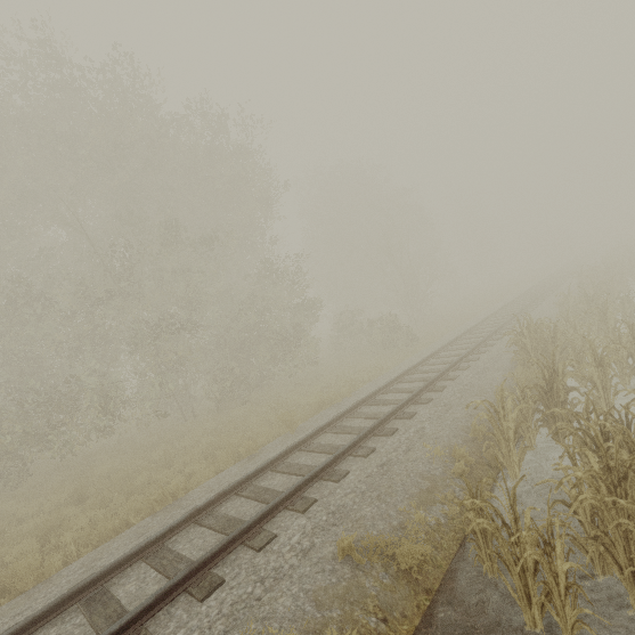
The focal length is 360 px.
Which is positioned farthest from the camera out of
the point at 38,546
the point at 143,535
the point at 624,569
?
the point at 38,546

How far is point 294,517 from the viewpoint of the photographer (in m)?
5.99

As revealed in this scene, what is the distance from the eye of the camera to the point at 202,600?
4536 mm

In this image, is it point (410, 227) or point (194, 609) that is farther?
point (410, 227)

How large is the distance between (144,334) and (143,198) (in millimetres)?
8530

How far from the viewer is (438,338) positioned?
65.4ft

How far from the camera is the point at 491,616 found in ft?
13.9

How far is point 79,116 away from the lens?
1626 cm

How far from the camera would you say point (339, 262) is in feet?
109

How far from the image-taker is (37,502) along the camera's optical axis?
10718 millimetres

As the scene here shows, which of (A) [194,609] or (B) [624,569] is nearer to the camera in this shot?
(B) [624,569]

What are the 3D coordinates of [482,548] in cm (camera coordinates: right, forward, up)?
(216, 476, -305)

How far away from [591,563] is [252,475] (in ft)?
18.9

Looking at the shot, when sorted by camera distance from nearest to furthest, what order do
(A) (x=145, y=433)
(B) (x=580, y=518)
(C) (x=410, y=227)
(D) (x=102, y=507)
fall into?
(B) (x=580, y=518)
(D) (x=102, y=507)
(A) (x=145, y=433)
(C) (x=410, y=227)

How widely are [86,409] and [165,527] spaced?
34.4 feet

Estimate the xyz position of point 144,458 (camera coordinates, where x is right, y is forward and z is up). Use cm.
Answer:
(-639, 1295, -522)

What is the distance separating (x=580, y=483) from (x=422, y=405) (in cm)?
546

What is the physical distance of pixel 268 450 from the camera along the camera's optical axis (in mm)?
9791

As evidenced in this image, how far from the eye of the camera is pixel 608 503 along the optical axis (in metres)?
4.05

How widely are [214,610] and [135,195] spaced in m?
18.6

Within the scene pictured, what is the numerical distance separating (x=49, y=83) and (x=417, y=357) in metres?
19.4

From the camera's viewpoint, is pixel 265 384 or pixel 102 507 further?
pixel 265 384

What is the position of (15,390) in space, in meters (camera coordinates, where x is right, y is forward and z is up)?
(-13.85, 16.00, -3.36)
